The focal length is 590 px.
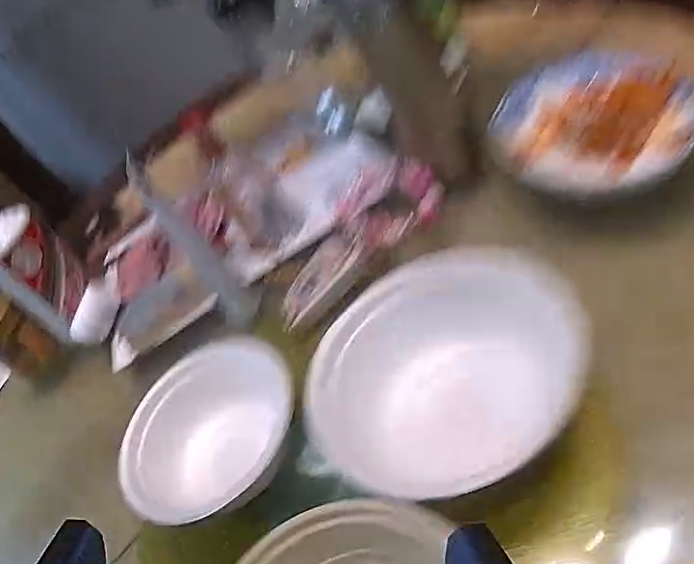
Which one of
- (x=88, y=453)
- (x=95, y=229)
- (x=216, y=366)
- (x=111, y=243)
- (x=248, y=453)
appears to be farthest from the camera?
(x=95, y=229)

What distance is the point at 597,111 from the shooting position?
0.45m

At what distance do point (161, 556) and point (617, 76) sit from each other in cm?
53.5

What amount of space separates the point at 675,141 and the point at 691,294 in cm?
12.4

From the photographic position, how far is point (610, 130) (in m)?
0.43

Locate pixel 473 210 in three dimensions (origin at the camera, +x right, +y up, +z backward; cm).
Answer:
(10.6, 6.2, -49.0)

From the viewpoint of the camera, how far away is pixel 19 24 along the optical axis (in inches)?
61.88

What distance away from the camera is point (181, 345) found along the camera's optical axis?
53.6 centimetres

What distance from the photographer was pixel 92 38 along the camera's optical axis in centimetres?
160.8

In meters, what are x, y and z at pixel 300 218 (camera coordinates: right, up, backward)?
(-0.041, 0.058, -0.537)

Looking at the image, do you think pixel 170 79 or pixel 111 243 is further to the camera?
pixel 170 79

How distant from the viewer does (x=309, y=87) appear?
79.0cm

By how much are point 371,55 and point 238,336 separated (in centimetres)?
25.2

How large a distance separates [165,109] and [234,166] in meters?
1.46

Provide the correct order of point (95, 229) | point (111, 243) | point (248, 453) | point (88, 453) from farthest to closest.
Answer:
point (95, 229)
point (111, 243)
point (88, 453)
point (248, 453)

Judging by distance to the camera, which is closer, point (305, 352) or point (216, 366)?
point (216, 366)

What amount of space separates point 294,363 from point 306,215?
168 mm

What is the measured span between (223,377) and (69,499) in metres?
0.23

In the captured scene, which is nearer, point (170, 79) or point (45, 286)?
point (45, 286)

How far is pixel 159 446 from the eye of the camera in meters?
0.38

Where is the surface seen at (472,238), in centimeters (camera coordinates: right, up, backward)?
(10.1, 3.7, -46.9)

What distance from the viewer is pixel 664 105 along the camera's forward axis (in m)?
0.43

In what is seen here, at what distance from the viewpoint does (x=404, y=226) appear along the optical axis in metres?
0.46
